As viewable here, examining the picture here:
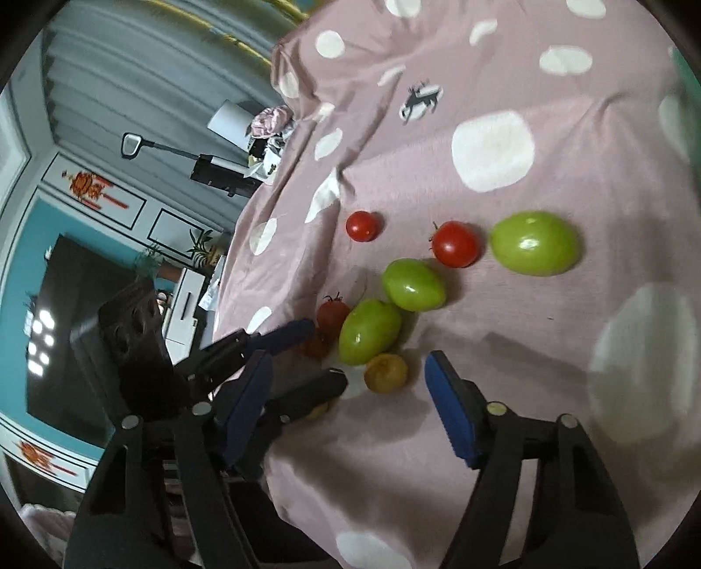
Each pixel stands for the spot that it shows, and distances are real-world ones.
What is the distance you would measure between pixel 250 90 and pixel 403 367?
125.1 centimetres

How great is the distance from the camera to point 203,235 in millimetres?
2138

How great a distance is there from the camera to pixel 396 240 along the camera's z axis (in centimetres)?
21.9

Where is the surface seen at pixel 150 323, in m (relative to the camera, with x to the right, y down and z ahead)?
(-0.131, 0.025, 0.138)

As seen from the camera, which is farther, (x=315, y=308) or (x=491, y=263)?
(x=315, y=308)

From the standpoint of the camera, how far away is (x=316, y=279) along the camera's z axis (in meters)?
0.250

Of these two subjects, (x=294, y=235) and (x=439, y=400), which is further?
(x=294, y=235)

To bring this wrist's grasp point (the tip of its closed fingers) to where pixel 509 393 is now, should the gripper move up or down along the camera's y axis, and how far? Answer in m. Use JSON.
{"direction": "down", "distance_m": 0.019}

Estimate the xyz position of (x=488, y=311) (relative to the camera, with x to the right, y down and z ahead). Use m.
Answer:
(0.079, 0.015, 0.141)

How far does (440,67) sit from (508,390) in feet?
1.327

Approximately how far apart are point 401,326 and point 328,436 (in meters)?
0.102

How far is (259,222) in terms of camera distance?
44.9 centimetres

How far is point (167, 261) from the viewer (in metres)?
1.876

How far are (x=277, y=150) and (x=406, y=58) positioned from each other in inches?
17.17

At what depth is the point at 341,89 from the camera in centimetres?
46.1

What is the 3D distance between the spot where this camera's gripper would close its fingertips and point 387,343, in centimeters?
4.4

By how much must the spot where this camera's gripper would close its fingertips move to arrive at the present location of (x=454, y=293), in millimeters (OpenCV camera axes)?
(64, -32, 33)

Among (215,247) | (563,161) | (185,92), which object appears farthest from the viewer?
(215,247)

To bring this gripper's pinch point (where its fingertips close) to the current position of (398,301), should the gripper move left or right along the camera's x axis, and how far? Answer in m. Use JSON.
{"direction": "right", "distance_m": 0.028}

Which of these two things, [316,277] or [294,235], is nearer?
[316,277]

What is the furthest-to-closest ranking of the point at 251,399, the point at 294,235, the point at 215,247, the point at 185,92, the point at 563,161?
the point at 215,247 > the point at 185,92 > the point at 294,235 > the point at 563,161 > the point at 251,399

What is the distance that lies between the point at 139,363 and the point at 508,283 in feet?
0.713

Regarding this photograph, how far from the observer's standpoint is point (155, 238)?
183.7cm

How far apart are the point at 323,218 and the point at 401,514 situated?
0.833ft

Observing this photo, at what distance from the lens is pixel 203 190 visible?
1722mm

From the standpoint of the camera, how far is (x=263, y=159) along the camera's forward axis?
671mm

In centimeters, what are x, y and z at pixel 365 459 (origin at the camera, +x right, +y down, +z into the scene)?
(0.9, 11.7, 15.3)
